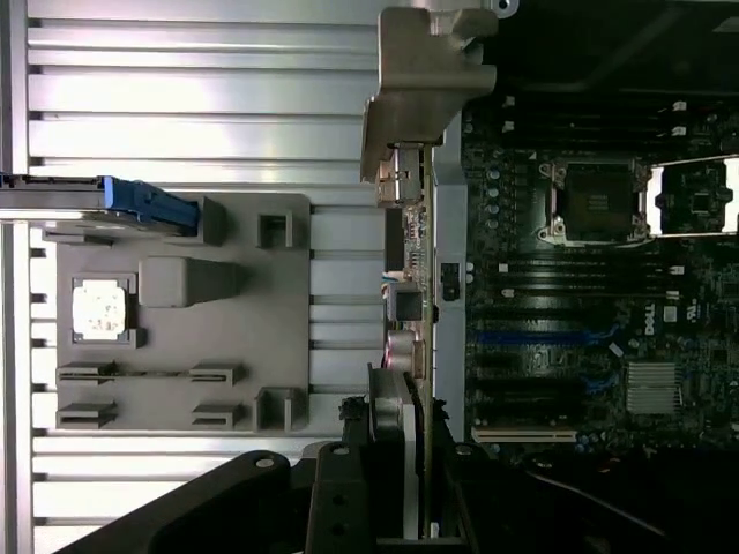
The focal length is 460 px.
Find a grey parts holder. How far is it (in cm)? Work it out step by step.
Pixel: (219, 312)
Endpoints: (58, 310), (309, 313)
Size in pixels = √((309 − 58)² + (313 − 310)²) = 251 px
True size ≈ 21.7 cm
Depth = focal length × true size ÷ size in pixels = 460 × 21.7 ÷ 251 = 39.8 cm
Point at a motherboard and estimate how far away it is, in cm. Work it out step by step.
Pixel: (604, 247)
Endpoints: (600, 97), (600, 451)
Size in pixels = 451 − 97 = 354 px
True size ≈ 30.6 cm
Depth = focal length × true size ÷ size in pixels = 460 × 30.6 ÷ 354 = 39.8 cm
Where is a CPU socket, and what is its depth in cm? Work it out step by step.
Pixel: (596, 201)
Endpoints: (547, 201), (645, 203)
Size in pixels = √((645 − 547)² + (203 − 201)²) = 98 px
True size ≈ 8.4 cm
Depth = focal length × true size ÷ size in pixels = 460 × 8.4 ÷ 98 = 39.4 cm
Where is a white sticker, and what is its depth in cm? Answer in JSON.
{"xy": [671, 311], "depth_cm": 39.1}
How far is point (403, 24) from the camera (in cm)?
9.5
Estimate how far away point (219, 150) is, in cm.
39.9
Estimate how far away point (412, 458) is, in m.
0.117
